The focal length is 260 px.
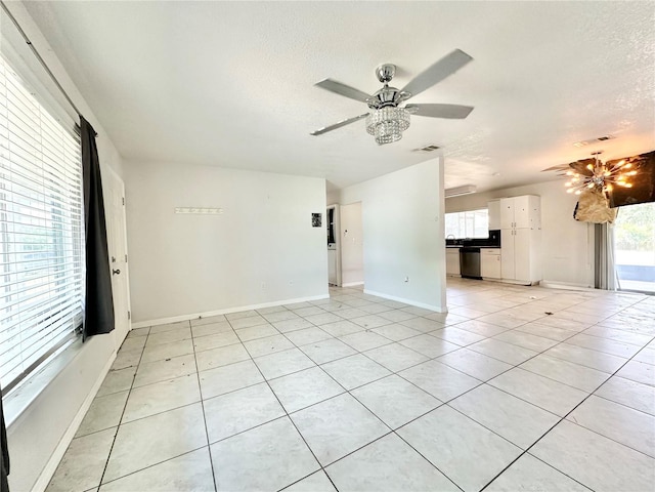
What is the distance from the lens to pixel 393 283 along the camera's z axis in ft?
16.7

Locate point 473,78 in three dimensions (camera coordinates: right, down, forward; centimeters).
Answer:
(114, -131, 201)

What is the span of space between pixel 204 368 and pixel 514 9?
3538 millimetres

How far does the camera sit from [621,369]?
2.35 m

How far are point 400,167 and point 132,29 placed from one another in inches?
157

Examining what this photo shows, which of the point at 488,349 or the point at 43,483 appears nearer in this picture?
the point at 43,483

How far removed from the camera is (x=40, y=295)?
57.8 inches

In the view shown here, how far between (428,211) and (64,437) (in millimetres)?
4590

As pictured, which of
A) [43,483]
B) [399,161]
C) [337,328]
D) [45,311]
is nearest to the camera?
[43,483]

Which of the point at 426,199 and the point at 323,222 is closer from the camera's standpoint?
the point at 426,199

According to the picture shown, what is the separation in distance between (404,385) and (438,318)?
6.73 ft

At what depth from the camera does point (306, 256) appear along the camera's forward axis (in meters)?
5.17

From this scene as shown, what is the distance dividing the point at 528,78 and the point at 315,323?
3.51 metres

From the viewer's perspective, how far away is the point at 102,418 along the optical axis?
1.84 metres

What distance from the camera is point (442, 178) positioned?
4.13 meters

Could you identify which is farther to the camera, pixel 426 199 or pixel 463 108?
pixel 426 199

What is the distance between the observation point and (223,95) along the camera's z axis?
7.18ft

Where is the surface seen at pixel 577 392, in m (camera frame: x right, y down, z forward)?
(1.96, 1.14, 2.02)

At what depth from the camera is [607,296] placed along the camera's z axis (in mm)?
4961

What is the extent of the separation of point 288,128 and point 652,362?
4294 mm

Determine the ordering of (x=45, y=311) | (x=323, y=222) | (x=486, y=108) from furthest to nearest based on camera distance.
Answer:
(x=323, y=222) → (x=486, y=108) → (x=45, y=311)

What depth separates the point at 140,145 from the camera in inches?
129

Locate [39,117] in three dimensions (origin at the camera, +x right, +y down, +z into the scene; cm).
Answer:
(-170, -76, 152)
